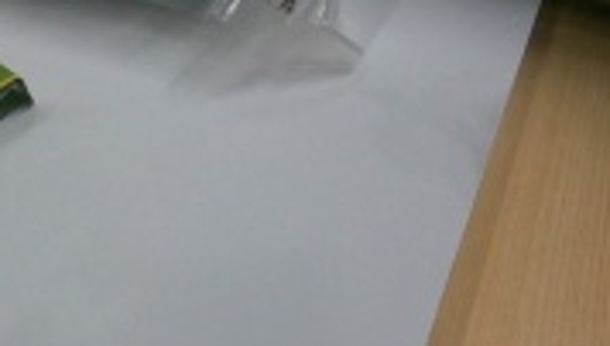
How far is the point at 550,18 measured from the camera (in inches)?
14.02

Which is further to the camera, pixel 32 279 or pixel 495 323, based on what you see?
pixel 495 323

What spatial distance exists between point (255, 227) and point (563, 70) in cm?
18.3

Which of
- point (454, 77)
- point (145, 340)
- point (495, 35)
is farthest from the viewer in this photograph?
point (495, 35)

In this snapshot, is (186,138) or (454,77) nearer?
(186,138)

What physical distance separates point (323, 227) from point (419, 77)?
88 mm

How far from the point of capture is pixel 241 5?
28.7 centimetres

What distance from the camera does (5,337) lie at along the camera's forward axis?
15.7 cm

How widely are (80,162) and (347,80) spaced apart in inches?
3.83

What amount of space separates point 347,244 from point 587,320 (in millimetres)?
76

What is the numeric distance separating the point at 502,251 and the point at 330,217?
0.063 m

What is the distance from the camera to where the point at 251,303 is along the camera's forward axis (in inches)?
6.93

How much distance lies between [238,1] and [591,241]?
0.486ft

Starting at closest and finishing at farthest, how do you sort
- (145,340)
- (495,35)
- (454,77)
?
(145,340) → (454,77) → (495,35)

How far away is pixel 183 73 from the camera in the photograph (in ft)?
0.810

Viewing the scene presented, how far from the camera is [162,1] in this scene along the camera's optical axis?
273 millimetres

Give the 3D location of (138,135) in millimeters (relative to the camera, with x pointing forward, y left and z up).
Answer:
(219, 49, 11)

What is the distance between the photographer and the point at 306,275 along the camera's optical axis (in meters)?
0.186

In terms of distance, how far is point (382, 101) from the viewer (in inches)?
9.92

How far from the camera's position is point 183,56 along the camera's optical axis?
10.04 inches

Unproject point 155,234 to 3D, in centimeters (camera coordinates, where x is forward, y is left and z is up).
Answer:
(18.8, 3.9, -1.6)

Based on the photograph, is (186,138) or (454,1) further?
(454,1)

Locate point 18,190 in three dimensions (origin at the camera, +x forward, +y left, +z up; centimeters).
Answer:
(19.4, 7.7, -0.4)
